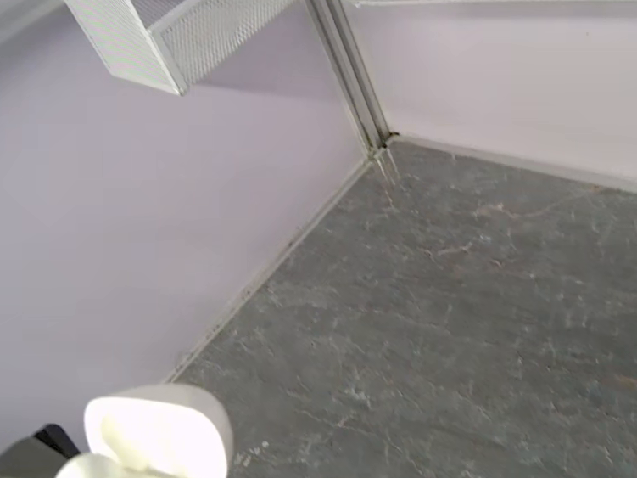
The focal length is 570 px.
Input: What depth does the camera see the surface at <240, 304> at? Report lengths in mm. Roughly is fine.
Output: 714 millimetres.
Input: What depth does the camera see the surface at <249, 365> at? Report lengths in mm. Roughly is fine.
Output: 636 millimetres.
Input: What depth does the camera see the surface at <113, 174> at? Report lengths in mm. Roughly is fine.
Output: 619 millimetres.
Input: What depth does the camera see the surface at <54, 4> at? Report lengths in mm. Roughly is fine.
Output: 533 millimetres.
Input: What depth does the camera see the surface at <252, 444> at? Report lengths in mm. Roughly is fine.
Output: 562 millimetres.
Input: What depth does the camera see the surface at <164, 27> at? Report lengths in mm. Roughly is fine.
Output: 464 millimetres.
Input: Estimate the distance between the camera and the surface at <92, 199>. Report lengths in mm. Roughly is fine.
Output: 609 millimetres.
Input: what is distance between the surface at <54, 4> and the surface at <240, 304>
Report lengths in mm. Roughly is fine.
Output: 368 millimetres.
